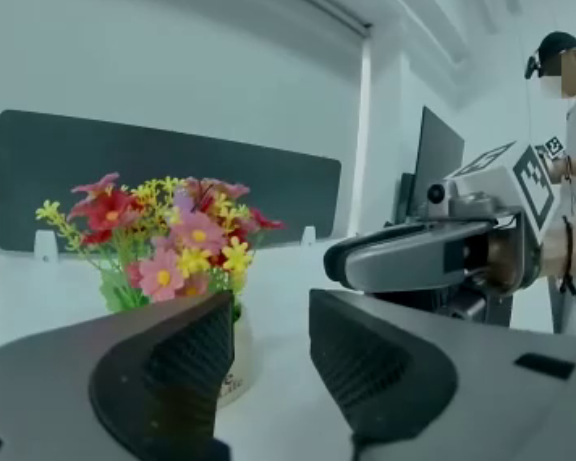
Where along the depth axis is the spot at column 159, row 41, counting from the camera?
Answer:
49.5 centimeters
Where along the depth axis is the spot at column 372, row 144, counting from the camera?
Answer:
104.7 centimeters
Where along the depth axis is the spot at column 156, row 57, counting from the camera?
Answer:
50.7 centimeters
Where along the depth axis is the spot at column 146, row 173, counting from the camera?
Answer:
38.2 centimeters
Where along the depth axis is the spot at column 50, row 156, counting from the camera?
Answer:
27.7 centimeters
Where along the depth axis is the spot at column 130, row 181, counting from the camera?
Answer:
37.0 centimeters
